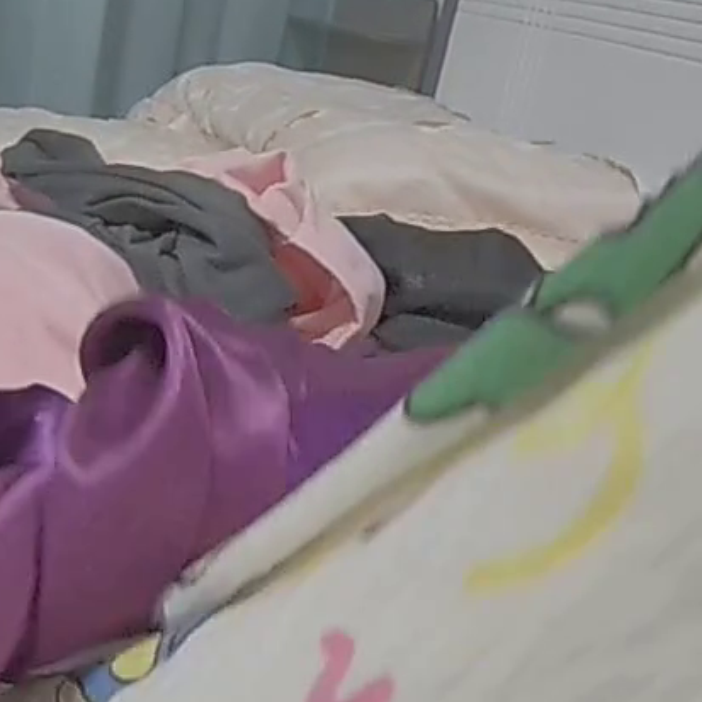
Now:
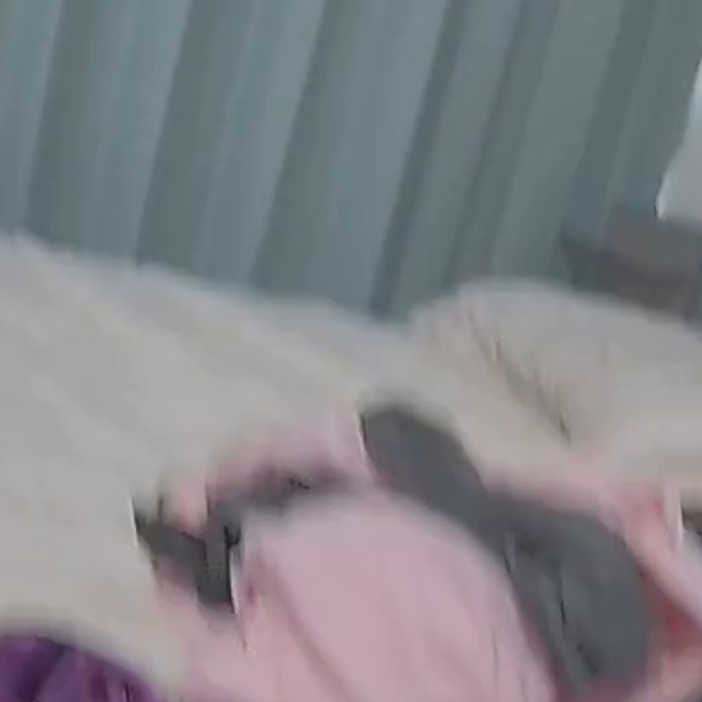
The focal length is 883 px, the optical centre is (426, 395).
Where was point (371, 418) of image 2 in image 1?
[10, 150]
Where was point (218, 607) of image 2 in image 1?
out of view
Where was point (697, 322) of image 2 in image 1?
[427, 84]
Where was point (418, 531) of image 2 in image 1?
[37, 229]
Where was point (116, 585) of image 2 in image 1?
out of view
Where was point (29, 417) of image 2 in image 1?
out of view
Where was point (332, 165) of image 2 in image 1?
out of view
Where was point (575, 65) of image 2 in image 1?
out of view
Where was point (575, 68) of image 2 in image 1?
out of view
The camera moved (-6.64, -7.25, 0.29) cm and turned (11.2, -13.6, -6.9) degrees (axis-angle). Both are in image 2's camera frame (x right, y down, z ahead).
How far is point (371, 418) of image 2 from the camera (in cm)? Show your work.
Same point in image 1: (10, 150)
Lens distortion: too large to triangulate
Depth by eye: about 48.0 cm
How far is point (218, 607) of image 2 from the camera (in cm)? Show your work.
Same point in image 1: out of view, so can't triangulate
Depth by eye: about 41.2 cm
